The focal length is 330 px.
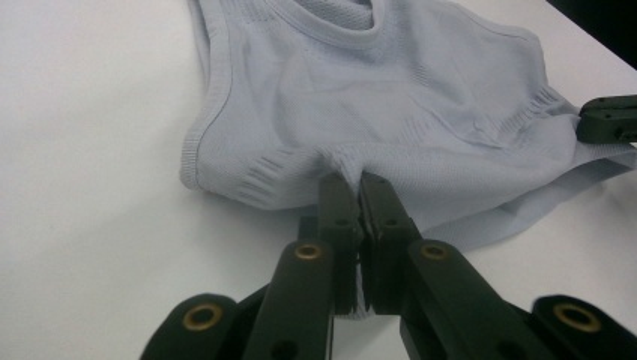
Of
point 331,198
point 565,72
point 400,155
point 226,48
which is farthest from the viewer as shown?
point 565,72

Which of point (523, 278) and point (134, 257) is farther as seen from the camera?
point (523, 278)

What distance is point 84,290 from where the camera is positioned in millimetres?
146

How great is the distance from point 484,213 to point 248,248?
0.500ft

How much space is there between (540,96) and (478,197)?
149 mm

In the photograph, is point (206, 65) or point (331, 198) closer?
point (331, 198)

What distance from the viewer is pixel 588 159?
217 mm

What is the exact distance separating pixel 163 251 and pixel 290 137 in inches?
3.45

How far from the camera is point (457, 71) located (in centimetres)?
24.7

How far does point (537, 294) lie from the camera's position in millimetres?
207

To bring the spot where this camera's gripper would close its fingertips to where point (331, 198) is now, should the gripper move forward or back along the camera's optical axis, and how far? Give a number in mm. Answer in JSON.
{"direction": "back", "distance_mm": 19}

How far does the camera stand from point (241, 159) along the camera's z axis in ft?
0.471

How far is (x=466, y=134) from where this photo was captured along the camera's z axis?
22.9cm

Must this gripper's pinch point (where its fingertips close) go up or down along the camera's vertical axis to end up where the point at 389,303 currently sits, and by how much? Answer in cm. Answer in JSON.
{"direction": "down", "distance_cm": 2.3}

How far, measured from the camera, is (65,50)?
198 millimetres

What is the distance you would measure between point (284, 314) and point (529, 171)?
18.8cm

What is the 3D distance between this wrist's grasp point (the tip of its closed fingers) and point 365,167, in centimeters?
2.2

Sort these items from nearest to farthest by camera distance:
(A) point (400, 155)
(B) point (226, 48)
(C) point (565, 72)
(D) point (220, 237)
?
(A) point (400, 155) → (D) point (220, 237) → (B) point (226, 48) → (C) point (565, 72)

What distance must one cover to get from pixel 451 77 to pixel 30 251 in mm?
271

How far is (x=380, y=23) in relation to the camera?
0.238 meters

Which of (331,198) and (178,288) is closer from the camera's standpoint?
(331,198)

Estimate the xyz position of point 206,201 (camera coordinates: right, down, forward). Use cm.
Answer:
(-6.2, 1.2, 17.9)

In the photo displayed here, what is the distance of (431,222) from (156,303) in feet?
0.462

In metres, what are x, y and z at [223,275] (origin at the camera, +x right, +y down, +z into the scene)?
(-0.048, 0.048, 0.164)

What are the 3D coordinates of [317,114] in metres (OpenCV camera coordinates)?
(-0.001, -0.038, 0.190)

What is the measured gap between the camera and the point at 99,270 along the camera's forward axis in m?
0.151

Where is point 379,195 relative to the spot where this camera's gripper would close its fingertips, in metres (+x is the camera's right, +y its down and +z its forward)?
(0.008, -0.003, -0.019)
